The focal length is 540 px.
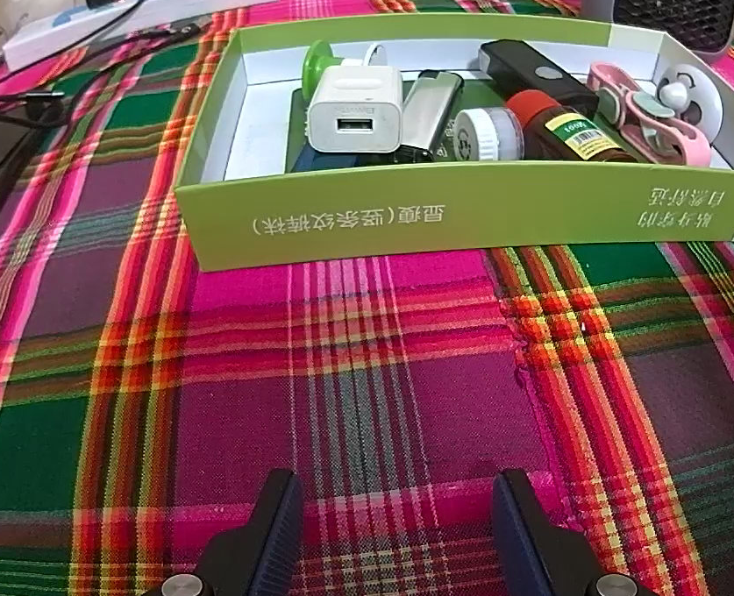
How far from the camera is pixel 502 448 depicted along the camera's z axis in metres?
0.130

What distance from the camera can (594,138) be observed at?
6.61 inches

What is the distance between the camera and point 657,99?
0.700 feet

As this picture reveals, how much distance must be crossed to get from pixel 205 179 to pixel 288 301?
2.24 inches

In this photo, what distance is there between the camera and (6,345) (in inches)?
6.36

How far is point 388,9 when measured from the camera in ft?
1.212

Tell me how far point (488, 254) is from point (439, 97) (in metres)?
0.094

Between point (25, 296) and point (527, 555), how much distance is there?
7.46 inches

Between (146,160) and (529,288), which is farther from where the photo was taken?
(146,160)

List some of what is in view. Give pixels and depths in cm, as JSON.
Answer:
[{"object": "pink clip", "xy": [654, 124], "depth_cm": 20.4}, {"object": "red-capped bottle", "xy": [562, 124], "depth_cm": 17.6}, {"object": "small white fan", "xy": [689, 97], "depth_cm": 19.9}, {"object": "white charger", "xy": [353, 112], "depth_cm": 18.0}, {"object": "white power strip", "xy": [146, 16], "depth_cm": 38.4}, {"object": "white round jar", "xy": [488, 134], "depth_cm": 18.4}]

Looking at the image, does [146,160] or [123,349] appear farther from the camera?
[146,160]

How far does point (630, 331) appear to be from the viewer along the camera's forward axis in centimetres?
15.3

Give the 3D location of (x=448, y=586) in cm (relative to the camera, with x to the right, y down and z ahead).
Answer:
(1.8, 6.4, 10.7)

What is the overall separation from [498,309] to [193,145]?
113 millimetres

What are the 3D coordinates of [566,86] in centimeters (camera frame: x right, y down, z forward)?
(8.7, -9.6, 21.8)

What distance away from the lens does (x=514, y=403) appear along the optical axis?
0.139 metres

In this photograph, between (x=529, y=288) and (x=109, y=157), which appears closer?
(x=529, y=288)

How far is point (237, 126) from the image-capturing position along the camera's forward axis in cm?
24.2
